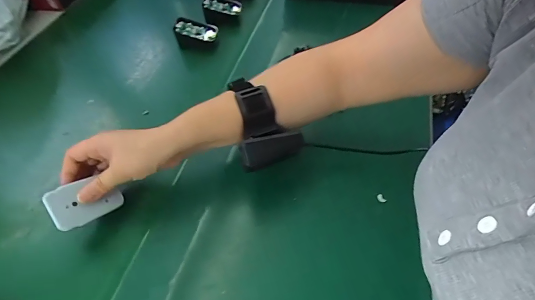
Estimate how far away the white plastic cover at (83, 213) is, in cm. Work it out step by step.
Edge pixels: (53, 222), (122, 189)
True size ~ 7.9 cm
Apparent size = sqrt((122 - 53)**2 + (222 - 189)**2) = 76 px
Focal length ~ 330 px
Depth = focal length * true size / apparent size = 330 * 7.9 / 76 = 34.3 cm
